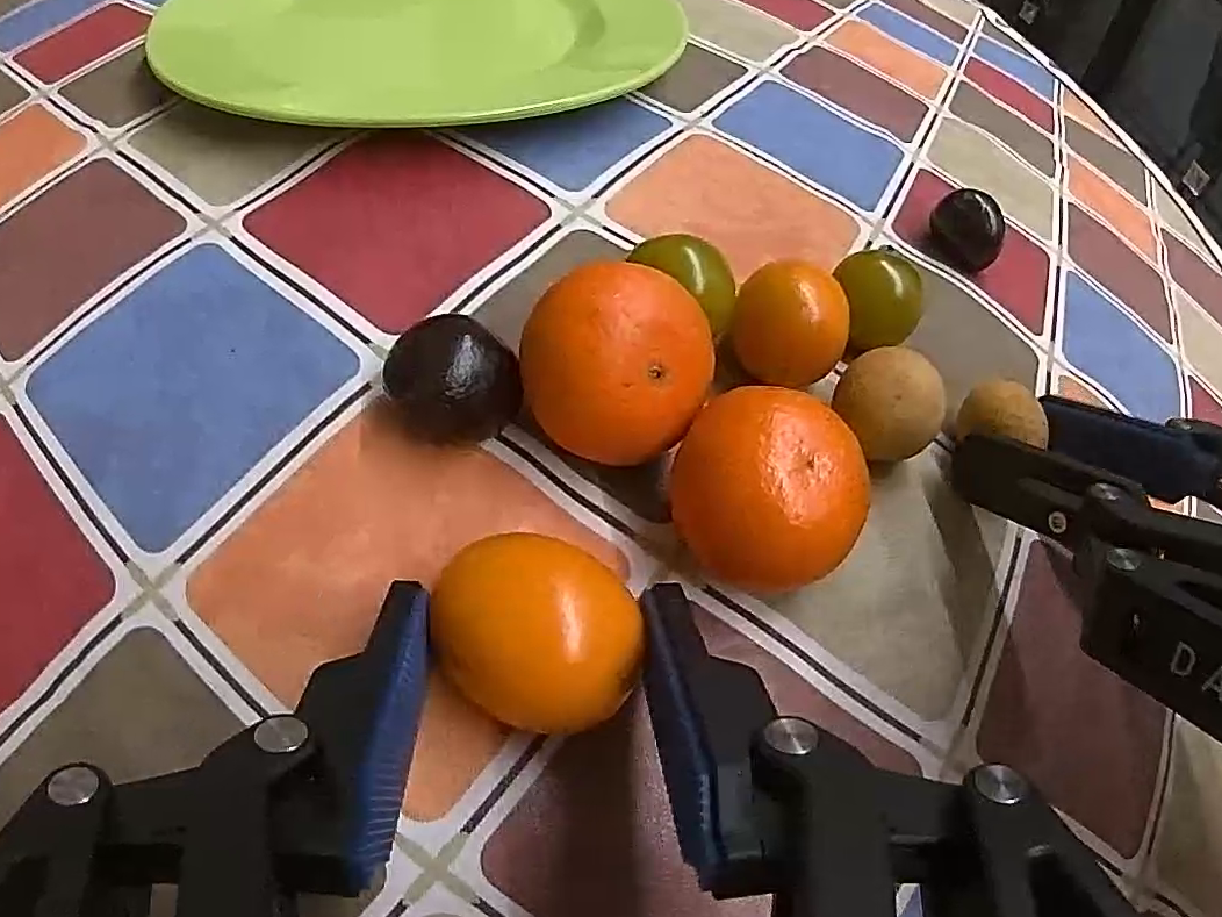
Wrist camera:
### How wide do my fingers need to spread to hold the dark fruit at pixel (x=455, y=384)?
The width of the dark fruit at pixel (x=455, y=384) is 2.8 cm.

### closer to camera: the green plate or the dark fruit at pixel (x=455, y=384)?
When the green plate and the dark fruit at pixel (x=455, y=384) are compared by distance to the camera, the closer is the dark fruit.

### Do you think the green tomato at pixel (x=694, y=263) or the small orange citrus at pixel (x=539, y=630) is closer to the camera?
Of the two, the green tomato at pixel (x=694, y=263) and the small orange citrus at pixel (x=539, y=630), the one nearest the camera is the small orange citrus.

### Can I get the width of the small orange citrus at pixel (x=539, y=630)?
A gripper closing on the small orange citrus at pixel (x=539, y=630) needs an opening of about 3.6 cm.

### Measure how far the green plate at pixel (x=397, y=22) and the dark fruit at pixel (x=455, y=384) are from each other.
The actual distance between the green plate at pixel (x=397, y=22) and the dark fruit at pixel (x=455, y=384) is close to 20.2 cm.

